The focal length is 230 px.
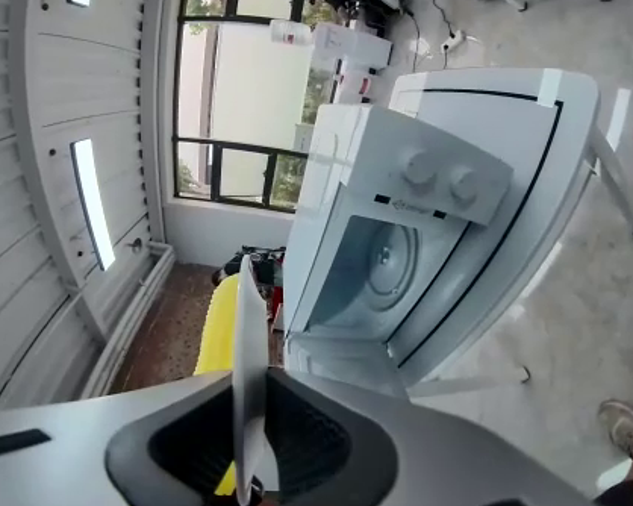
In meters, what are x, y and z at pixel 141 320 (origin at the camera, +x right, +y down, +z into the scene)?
(-2.320, 0.927, 2.418)

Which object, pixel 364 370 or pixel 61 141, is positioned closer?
pixel 364 370

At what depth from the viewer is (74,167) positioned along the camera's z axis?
3.355 feet

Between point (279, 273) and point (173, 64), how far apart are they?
321.1 centimetres

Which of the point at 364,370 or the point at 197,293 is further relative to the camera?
the point at 197,293

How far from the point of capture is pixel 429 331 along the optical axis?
0.440m

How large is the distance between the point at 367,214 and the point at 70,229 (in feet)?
8.317

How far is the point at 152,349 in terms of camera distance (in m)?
2.228

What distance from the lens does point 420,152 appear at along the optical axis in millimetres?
258

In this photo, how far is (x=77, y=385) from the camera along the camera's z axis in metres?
1.410

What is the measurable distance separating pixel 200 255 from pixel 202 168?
4.825 feet

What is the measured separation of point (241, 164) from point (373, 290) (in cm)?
326.4

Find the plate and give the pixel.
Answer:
[249,329]

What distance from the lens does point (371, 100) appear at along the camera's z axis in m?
2.549

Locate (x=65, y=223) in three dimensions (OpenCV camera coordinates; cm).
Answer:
(-221.4, -29.9, 127.9)

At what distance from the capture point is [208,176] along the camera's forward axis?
3227mm

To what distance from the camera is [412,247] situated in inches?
18.23

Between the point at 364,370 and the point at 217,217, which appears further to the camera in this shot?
the point at 217,217

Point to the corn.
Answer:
[215, 314]
